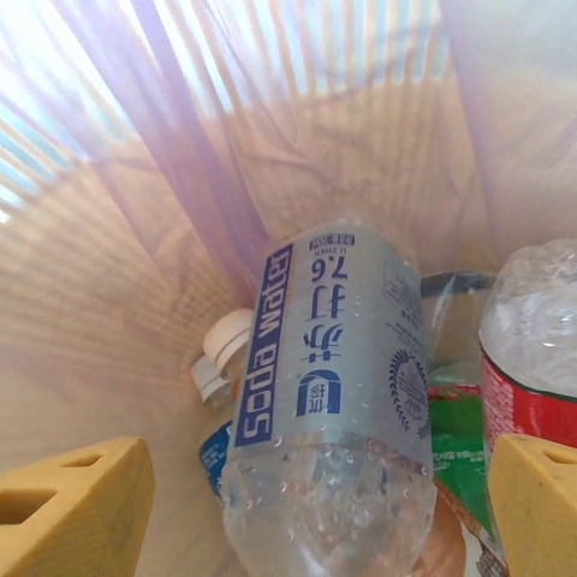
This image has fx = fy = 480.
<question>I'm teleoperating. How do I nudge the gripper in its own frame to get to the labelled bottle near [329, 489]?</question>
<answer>Right by 2 millimeters, down by 34 millimeters, forward by 22 millimeters</answer>
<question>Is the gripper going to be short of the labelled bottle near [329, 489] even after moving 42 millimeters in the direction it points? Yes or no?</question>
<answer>No</answer>
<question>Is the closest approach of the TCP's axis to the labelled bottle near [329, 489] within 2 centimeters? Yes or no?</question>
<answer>No</answer>
